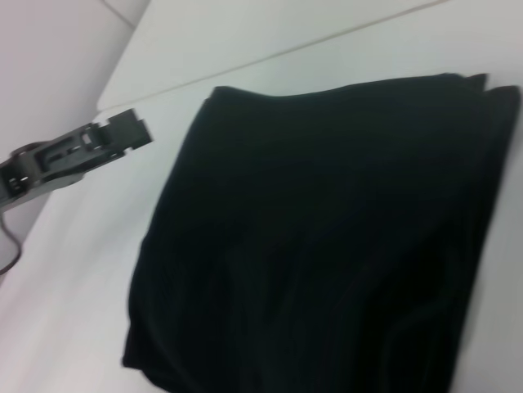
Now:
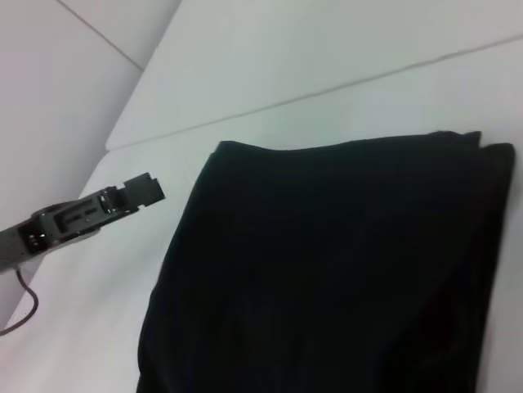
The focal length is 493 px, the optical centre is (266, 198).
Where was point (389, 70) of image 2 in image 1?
[388, 11]
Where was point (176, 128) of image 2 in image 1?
[167, 84]
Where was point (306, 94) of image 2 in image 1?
[301, 42]
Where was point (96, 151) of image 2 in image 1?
[87, 113]
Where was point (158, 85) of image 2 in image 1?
[149, 42]
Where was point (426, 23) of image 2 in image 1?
out of view
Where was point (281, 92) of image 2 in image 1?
[275, 42]
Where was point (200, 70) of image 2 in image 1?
[191, 25]
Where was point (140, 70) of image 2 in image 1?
[132, 27]
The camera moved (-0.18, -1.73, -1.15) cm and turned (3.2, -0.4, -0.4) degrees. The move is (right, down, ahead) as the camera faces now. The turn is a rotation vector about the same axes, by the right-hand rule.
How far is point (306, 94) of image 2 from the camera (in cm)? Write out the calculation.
In image 1: (301, 42)
Lens distortion: small
With the camera's turn undone = (301, 42) rotated by (-3.2, 0.4, 0.4) degrees = (305, 72)
Shift in y = 72 - 94 = -22 px
Pixels from centre = 72 - 198 = -126 px
Depth = (focal length * move down - pixels from centre * move ahead) / shift = (493 * (-1.73) - (-126) * (-1.15)) / (-22) = (-852.89 - 144.9) / (-22) = -997.79 / (-22) = 45.4 cm
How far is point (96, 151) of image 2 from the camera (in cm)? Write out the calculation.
In image 1: (87, 113)
Lens distortion: small
With the camera's turn undone = (87, 113) rotated by (-3.2, 0.4, 0.4) degrees = (93, 140)
Shift in y = 140 - 151 = -11 px
Pixels from centre = 140 - 198 = -58 px
Depth = (focal length * move down - pixels from centre * move ahead) / shift = (493 * (-1.73) - (-58) * (-1.15)) / (-11) = (-852.89 - 66.7) / (-11) = -919.59 / (-11) = 83.6 cm
